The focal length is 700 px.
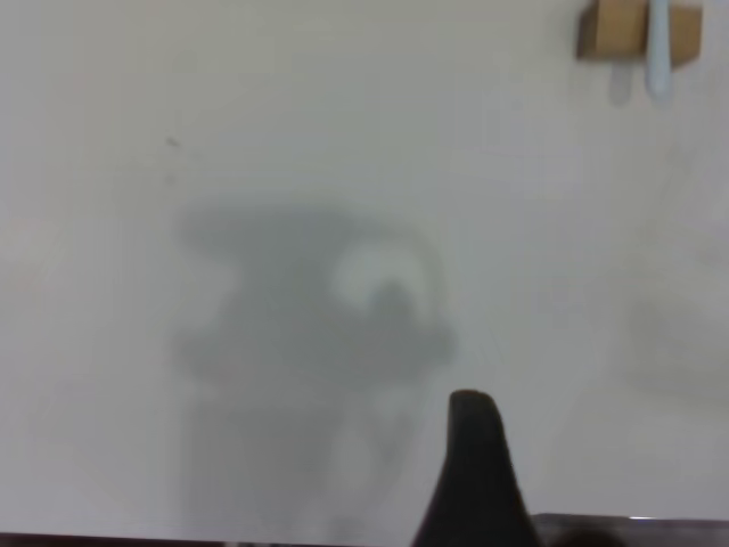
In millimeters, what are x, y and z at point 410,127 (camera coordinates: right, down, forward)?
(23, -93, 417)

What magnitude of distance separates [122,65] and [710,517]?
1.453ft

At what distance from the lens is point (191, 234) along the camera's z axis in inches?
16.07

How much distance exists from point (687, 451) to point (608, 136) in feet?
0.647

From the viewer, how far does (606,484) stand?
42.4 centimetres

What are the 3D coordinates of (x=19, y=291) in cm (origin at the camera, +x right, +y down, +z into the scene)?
(-20.1, 0.5, 40.2)

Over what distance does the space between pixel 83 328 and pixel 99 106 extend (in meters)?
0.128

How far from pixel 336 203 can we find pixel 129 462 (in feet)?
0.631

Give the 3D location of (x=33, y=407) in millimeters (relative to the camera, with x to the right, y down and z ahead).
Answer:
(-193, 72, 403)

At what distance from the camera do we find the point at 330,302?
0.413 meters

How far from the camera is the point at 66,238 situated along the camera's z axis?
0.404 meters

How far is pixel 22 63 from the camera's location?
15.88 inches

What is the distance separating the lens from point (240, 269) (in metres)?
0.410

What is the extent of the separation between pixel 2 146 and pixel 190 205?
0.361 feet

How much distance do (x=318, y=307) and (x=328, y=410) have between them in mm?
62

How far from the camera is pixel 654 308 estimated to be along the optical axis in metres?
0.425

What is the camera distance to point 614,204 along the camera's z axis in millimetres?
424

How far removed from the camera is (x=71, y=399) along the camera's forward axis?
40.4 cm
